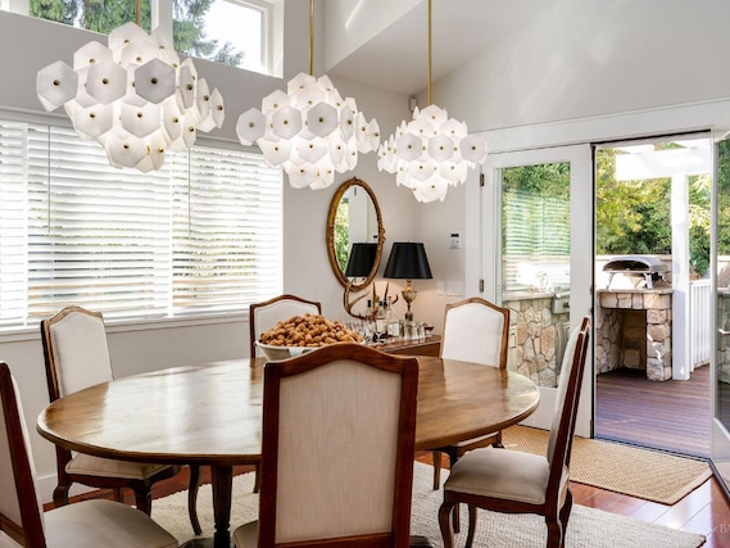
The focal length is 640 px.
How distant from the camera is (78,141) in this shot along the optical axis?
3.49 metres

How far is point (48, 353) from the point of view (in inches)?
103

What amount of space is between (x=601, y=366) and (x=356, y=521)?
6217mm

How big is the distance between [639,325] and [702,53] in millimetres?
4159

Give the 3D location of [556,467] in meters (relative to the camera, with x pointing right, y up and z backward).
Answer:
(0.66, -0.67, -2.21)

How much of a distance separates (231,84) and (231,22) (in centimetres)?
49

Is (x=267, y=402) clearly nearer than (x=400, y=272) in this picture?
Yes

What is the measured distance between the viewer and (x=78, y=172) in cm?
347

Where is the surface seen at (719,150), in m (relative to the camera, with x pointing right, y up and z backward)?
(2.02, 0.70, -3.69)

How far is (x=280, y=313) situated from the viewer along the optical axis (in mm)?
3582

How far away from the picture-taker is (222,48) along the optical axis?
421cm

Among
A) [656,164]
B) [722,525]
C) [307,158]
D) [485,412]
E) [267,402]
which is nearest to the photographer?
[267,402]

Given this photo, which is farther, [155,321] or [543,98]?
[543,98]

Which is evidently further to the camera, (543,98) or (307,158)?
(543,98)

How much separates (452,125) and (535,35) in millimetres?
2213

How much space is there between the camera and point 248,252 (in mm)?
4342

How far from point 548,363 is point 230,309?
239 centimetres

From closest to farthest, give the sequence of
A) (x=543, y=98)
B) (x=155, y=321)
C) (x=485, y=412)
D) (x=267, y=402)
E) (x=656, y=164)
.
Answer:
1. (x=267, y=402)
2. (x=485, y=412)
3. (x=155, y=321)
4. (x=543, y=98)
5. (x=656, y=164)

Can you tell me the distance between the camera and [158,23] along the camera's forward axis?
3901 millimetres

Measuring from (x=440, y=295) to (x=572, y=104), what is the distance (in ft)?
5.92

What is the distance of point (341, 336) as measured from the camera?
247 centimetres

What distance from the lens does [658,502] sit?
3365 mm

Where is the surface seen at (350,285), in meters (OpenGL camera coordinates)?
(-0.11, -0.09, -4.95)
